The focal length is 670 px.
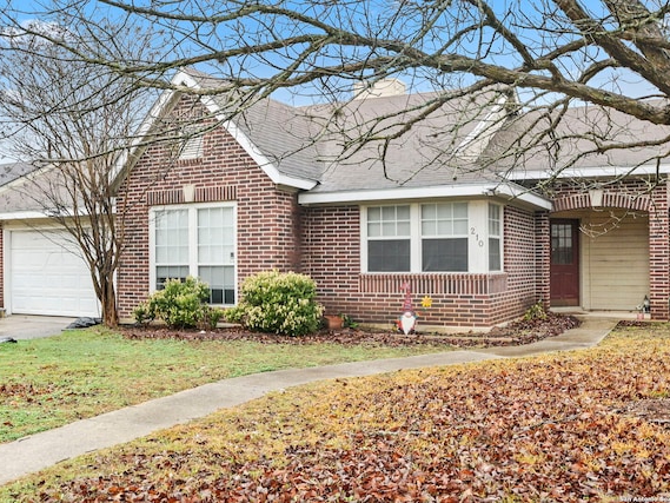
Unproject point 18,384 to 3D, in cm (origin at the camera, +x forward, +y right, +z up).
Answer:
(832, -392, -165)

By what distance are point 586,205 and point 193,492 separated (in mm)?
12997

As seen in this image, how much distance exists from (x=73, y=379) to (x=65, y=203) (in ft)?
28.8

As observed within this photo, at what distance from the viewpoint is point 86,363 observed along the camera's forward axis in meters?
9.89

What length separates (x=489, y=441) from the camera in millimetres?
5437

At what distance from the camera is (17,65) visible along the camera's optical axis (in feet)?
42.2

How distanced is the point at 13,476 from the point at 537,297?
44.5 ft

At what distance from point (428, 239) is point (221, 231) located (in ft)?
14.5

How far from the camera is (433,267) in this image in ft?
43.7

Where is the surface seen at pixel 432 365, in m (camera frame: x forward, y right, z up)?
(9.33, 1.37, -1.60)

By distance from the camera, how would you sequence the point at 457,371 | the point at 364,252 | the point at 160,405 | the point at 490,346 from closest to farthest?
the point at 160,405 → the point at 457,371 → the point at 490,346 → the point at 364,252

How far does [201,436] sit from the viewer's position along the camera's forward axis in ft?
19.3

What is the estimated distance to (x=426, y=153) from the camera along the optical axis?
1451cm

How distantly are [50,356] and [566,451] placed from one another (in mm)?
8439

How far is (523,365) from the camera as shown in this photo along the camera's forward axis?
8.93m

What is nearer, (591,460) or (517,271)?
(591,460)

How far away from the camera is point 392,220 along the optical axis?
542 inches

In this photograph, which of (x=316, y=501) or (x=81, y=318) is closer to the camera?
(x=316, y=501)

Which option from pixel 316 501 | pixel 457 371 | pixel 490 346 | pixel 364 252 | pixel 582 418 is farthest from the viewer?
pixel 364 252

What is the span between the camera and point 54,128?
13223 millimetres

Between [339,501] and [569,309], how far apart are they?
1463cm

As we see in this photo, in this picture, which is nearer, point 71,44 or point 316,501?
point 316,501

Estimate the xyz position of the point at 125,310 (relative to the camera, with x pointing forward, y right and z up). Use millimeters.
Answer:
(15527, -4848, -1362)
